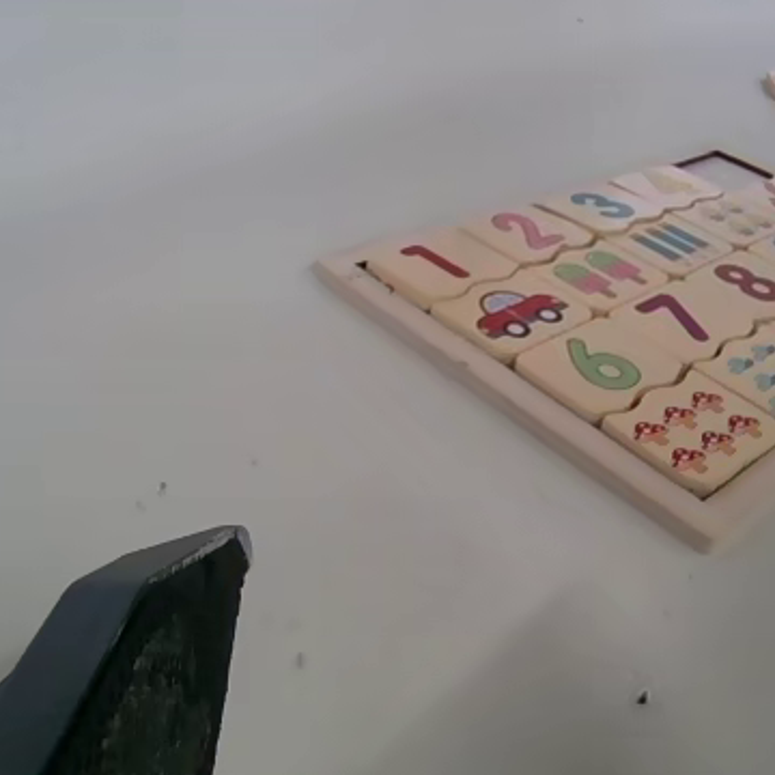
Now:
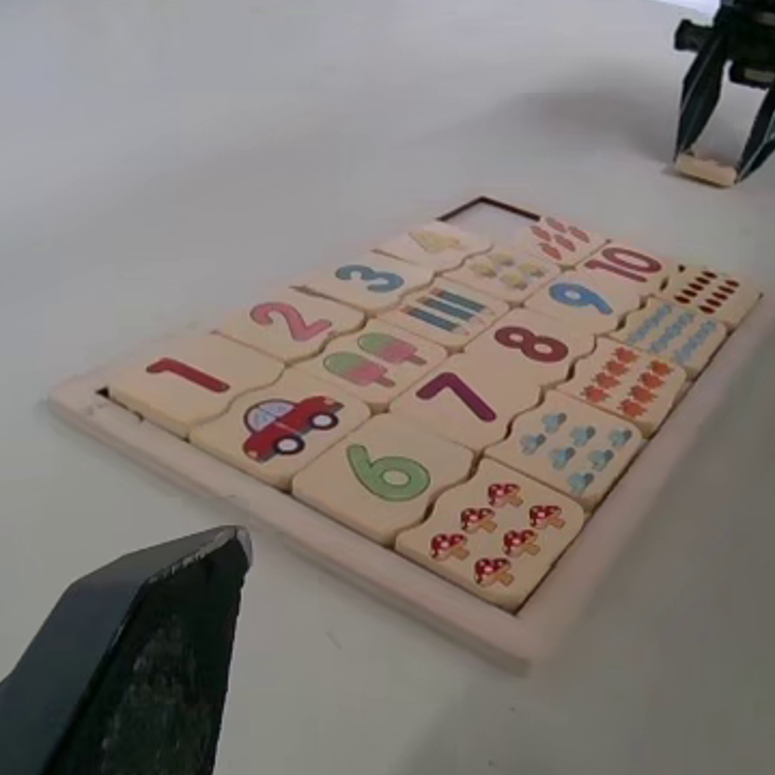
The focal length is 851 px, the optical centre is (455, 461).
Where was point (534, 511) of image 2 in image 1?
[734, 419]
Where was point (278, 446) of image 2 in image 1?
[507, 329]
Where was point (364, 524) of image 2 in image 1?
[577, 402]
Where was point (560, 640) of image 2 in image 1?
[743, 530]
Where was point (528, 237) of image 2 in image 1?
[760, 191]
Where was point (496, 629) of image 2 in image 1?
[684, 508]
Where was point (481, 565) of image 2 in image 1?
[678, 452]
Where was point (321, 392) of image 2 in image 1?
[549, 292]
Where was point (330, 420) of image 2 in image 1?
[555, 316]
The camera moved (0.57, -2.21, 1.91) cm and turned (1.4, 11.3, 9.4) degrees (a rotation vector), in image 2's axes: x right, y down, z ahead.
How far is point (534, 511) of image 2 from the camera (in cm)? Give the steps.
Same point in image 1: (734, 419)
Lens distortion: small
With the camera's turn undone = (734, 419) rotated by (-1.4, -11.3, -9.4) degrees = (549, 411)
Disparity in y = 411 - 511 = -100 px
Pixels from centre = 411 - 461 = -50 px
Depth = (focal length * move down - pixels from centre * move ahead) / disparity = (851 * (-2.21) - (-50) * 1.91) / (-100) = (-1880.71 - (-95.5)) / (-100) = -1785.21 / (-100) = 17.9 cm
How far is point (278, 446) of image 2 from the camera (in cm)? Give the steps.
Same point in image 1: (507, 329)
Lens distortion: small
With the camera's turn undone = (507, 329) rotated by (-1.4, -11.3, -9.4) degrees = (318, 356)
Disparity in y = 356 - 446 = -90 px
Pixels from centre = 356 - 461 = -105 px
Depth = (focal length * move down - pixels from centre * move ahead) / disparity = (851 * (-2.21) - (-105) * 1.91) / (-90) = (-1880.71 - (-200.55)) / (-90) = -1680.16 / (-90) = 18.7 cm
